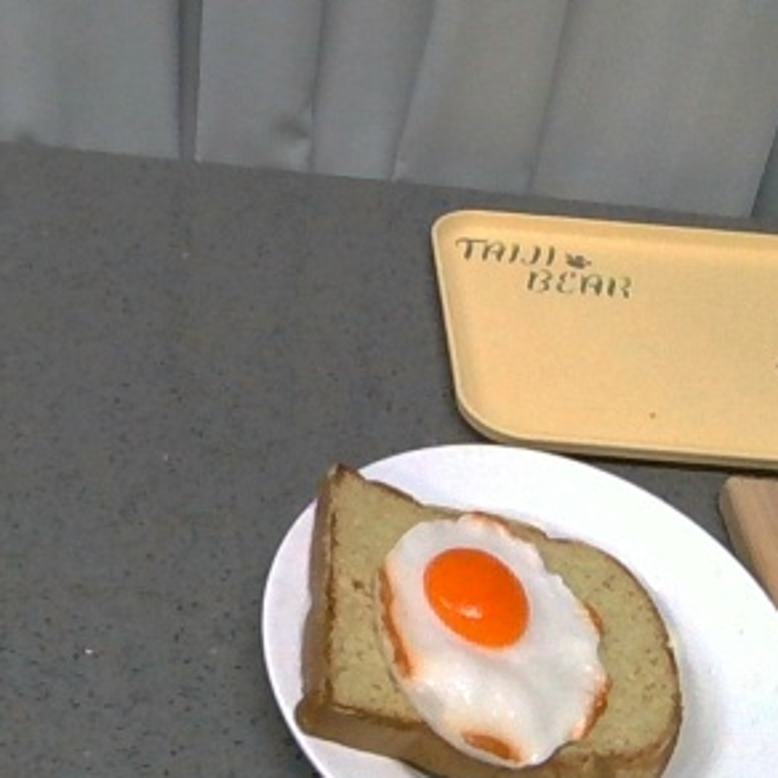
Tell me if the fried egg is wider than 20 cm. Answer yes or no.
No
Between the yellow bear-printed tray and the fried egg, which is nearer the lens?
fried egg
